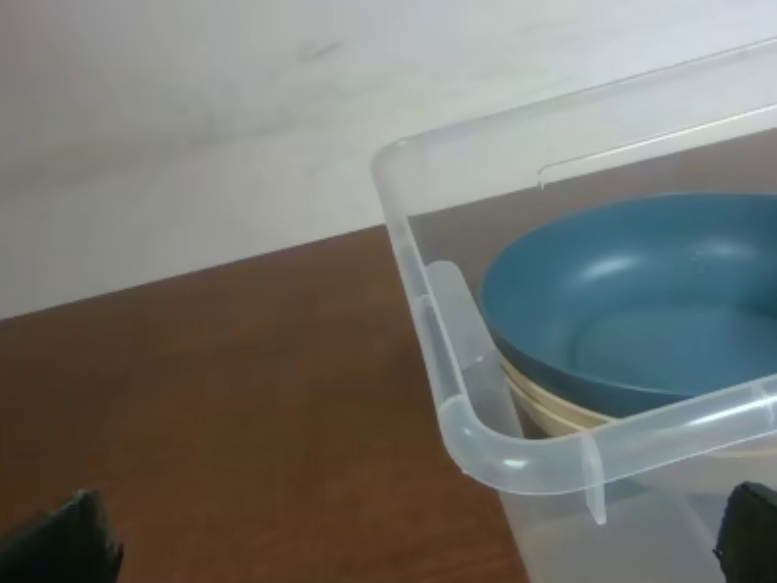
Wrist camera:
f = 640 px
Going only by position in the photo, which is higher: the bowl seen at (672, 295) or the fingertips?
The bowl seen at (672, 295).
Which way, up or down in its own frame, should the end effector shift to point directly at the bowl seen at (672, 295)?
Down.
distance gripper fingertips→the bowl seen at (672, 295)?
Roughly 31.1 cm.
